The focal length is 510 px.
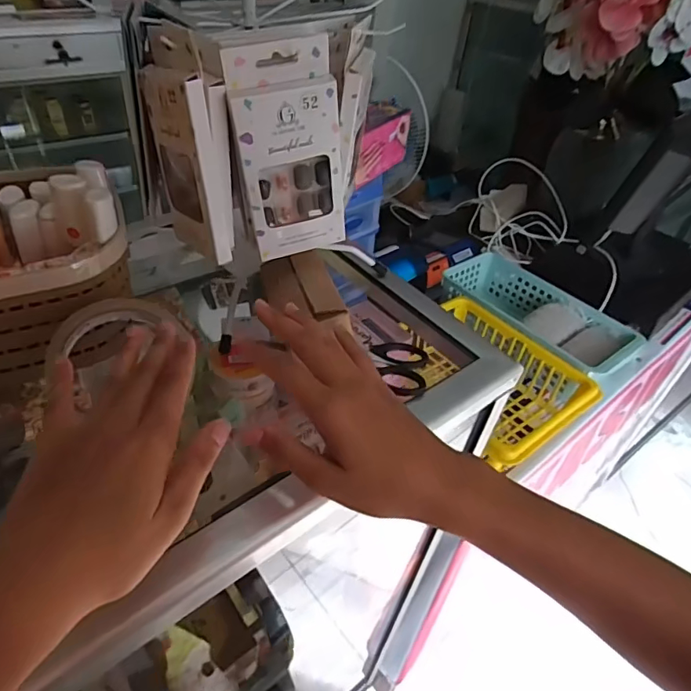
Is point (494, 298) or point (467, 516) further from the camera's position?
point (494, 298)

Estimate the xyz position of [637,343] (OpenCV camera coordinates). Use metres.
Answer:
(0.419, -0.003, 0.738)

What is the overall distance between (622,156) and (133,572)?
113.4cm

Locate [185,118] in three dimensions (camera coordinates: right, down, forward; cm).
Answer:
(-9.7, -13.8, 30.2)

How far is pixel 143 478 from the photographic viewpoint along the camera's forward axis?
0.791 ft

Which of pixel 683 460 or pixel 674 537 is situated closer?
pixel 674 537

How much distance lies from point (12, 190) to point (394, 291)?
34.3 cm

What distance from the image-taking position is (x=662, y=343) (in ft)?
2.865

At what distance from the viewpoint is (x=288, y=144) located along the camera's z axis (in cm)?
32.9

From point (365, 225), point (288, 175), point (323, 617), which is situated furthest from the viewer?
point (323, 617)

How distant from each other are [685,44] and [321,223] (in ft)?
2.794

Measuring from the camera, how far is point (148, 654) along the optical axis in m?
1.070

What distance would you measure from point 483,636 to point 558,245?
0.818 meters

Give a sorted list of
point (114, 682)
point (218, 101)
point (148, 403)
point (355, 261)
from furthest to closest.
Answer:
point (114, 682) > point (355, 261) > point (218, 101) > point (148, 403)

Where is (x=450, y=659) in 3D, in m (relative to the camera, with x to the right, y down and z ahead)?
(0.223, 0.667, 1.099)

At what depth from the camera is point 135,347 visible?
302 millimetres

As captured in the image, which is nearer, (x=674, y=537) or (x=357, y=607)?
(x=357, y=607)

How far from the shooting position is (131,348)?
0.301m

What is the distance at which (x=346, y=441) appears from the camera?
0.937ft

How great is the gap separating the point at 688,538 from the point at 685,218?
1.142 m

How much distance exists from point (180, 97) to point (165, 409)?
0.184m

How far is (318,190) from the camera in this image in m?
0.365

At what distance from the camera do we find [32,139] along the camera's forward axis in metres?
2.343
